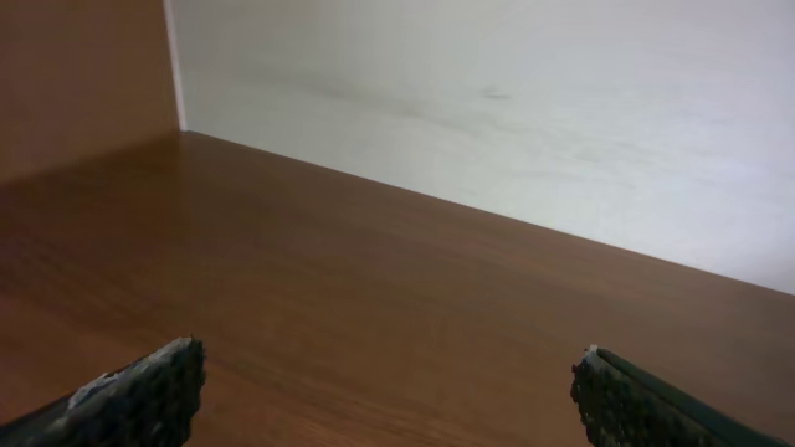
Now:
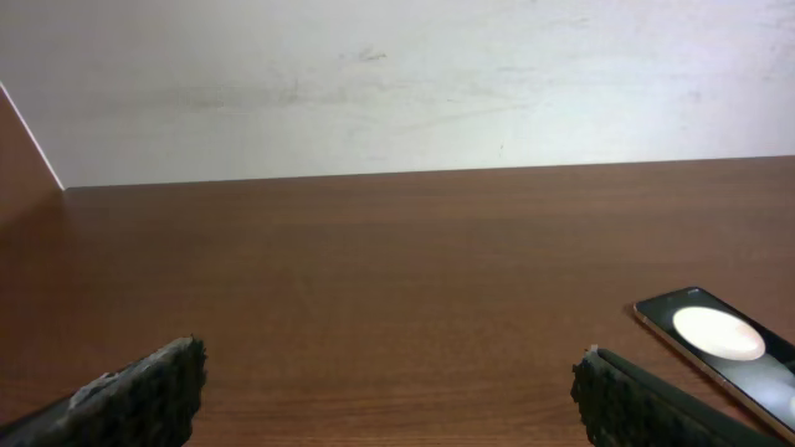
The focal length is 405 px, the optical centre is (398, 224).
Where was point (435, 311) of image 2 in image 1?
[493, 358]
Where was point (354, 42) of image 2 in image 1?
[486, 78]
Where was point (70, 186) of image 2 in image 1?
[190, 130]
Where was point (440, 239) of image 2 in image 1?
[512, 289]
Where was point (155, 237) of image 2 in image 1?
[252, 199]
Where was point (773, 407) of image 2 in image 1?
out of view
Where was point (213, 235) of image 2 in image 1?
[302, 213]
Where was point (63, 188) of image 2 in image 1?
[184, 129]
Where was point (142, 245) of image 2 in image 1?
[239, 201]
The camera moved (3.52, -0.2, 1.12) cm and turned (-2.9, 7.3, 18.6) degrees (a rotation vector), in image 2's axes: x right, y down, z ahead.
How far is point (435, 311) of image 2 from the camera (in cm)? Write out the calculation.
In image 1: (493, 358)
Lens distortion: small
Without the rotation = (493, 358) rotated by (2.9, -7.3, -18.6) degrees = (473, 305)
Disparity in x = 473 − 435 = 38 px
Pixels from centre = 473 − 398 = 75 px
Depth = (focal length × move right − pixels from centre × move ahead) / disparity = (405 × 3.52 − 75 × 1.12) / 38 = (1425.6 − 84) / 38 = 1341.6 / 38 = 35.3 cm
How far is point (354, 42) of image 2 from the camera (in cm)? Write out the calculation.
In image 1: (486, 78)
Lens distortion: small
Without the rotation = (486, 78) rotated by (2.9, -7.3, -18.6) degrees = (381, 44)
Disparity in x = 381 − 354 = 27 px
Pixels from centre = 381 − 398 = -17 px
Depth = (focal length × move right − pixels from centre × move ahead) / disparity = (405 × 3.52 − (-17) × 1.12) / 27 = (1425.6 − (-19.04)) / 27 = 1444.64 / 27 = 53.5 cm
